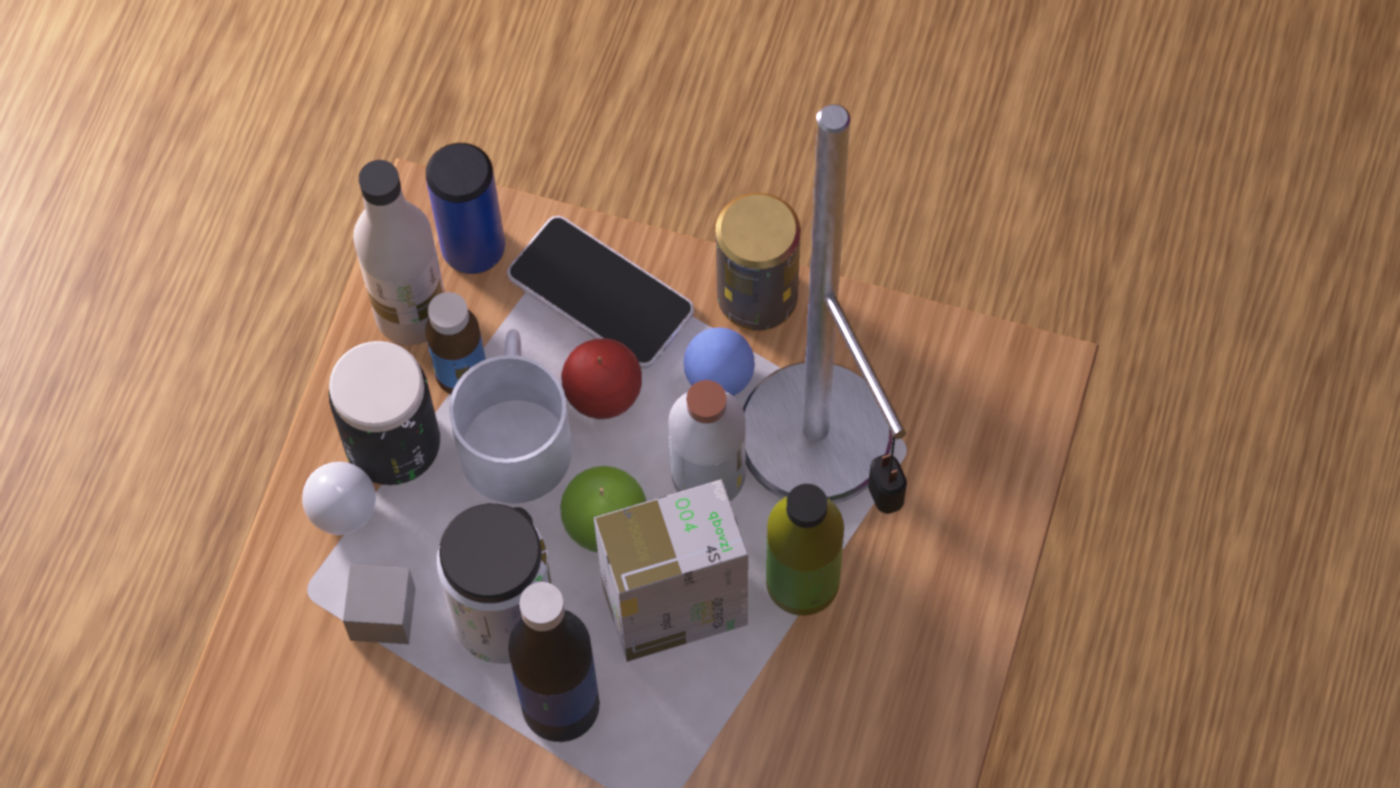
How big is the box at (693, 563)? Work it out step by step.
Actual size ≈ 11.1 cm
Edges: (604, 591), (745, 548)
Size in the image = sqrt((745 - 604)^2 + (591 - 548)^2) = 147 px
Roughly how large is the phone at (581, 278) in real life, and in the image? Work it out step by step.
Actual size ≈ 14.6 cm
Edges: (529, 243), (673, 339)
Size in the image = sqrt((673 - 529)^2 + (339 - 243)^2) = 173 px
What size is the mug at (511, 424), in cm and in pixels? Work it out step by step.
Actual size ≈ 11.6 cm
Edges: (495, 357), (529, 500)
Size in the image = sqrt((529 - 495)^2 + (500 - 357)^2) = 147 px
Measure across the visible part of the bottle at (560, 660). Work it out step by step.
Actual size ≈ 5.8 cm
Edges: (512, 668), (592, 655)
Size in the image = sqrt((592 - 512)^2 + (668 - 655)^2) = 81 px
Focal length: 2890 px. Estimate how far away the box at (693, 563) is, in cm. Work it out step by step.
Depth = focal length * actual size / size in the image = 2890 * 11.1 / 147 = 218.2 cm
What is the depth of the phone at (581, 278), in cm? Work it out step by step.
Depth = focal length * actual size / size in the image = 2890 * 14.6 / 173 = 243.9 cm
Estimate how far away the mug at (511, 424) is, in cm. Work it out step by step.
Depth = focal length * actual size / size in the image = 2890 * 11.6 / 147 = 228.1 cm
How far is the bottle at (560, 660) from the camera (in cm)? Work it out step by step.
Depth = focal length * actual size / size in the image = 2890 * 5.8 / 81 = 206.9 cm
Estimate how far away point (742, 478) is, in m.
2.26
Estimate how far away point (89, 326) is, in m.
3.03
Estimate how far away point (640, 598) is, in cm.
210.4
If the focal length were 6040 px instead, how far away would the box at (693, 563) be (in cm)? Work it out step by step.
Depth = focal length * actual size / size in the image = 6040 * 11.1 / 147 = 456.1 cm
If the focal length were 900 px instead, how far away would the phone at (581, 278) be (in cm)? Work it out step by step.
Depth = focal length * actual size / size in the image = 900 * 14.6 / 173 = 76.0 cm
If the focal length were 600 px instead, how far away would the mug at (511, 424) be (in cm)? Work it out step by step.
Depth = focal length * actual size / size in the image = 600 * 11.6 / 147 = 47.3 cm
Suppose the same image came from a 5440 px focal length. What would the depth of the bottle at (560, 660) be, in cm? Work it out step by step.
Depth = focal length * actual size / size in the image = 5440 * 5.8 / 81 = 389.5 cm
